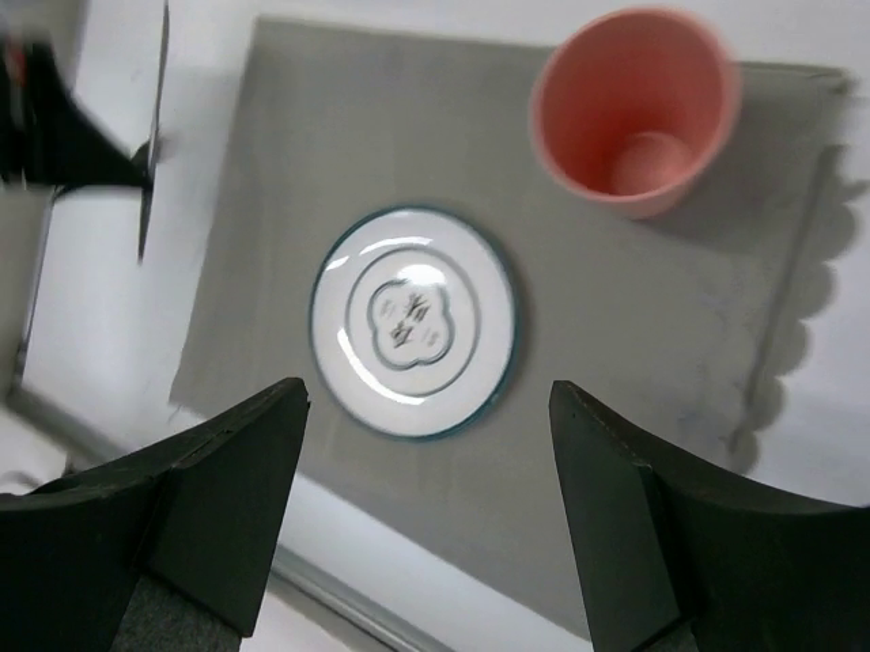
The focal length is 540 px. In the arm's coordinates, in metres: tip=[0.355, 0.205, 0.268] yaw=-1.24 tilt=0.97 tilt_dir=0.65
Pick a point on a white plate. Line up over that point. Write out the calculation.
White plate: at (412, 299)
Spot straight below the gripper: (587, 358)
Gap right in the image ≈ -0.134 m
Gap up in the image ≈ 0.044 m
Image right, in the arm's axes = (cos(yaw), sin(yaw)) = (cos(-1.24), sin(-1.24)) = (0.325, -0.946)
Image up, in the arm's axes = (-sin(yaw), cos(yaw)) = (0.946, 0.325)
Move = gap right · image right + gap up · image up = -0.134 · (0.325, -0.946) + 0.044 · (0.946, 0.325) = (-0.002, 0.141) m
New position = tip + move = (0.355, 0.205) + (-0.002, 0.141) = (0.353, 0.346) m
Length of the move = √((-0.002)² + 0.141²) = 0.141 m
Already lined up (within 0.02 m)? 0.141 ≥ 0.02, so no
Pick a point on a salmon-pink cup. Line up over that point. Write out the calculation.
Salmon-pink cup: at (635, 101)
Spot straight below the gripper: (587, 358)
Gap right in the image ≈ 0.037 m
Gap up in the image ≈ 0.152 m
Image right, in the arm's axes = (cos(yaw), sin(yaw)) = (cos(-1.24), sin(-1.24)) = (0.325, -0.946)
Image up, in the arm's axes = (-sin(yaw), cos(yaw)) = (0.946, 0.325)
Move = gap right · image right + gap up · image up = 0.037 · (0.325, -0.946) + 0.152 · (0.946, 0.325) = (0.156, 0.014) m
New position = tip + move = (0.355, 0.205) + (0.156, 0.014) = (0.511, 0.219) m
Length of the move = √(0.156² + 0.014²) = 0.157 m
Already lined up (within 0.02 m)? 0.157 ≥ 0.02, so no
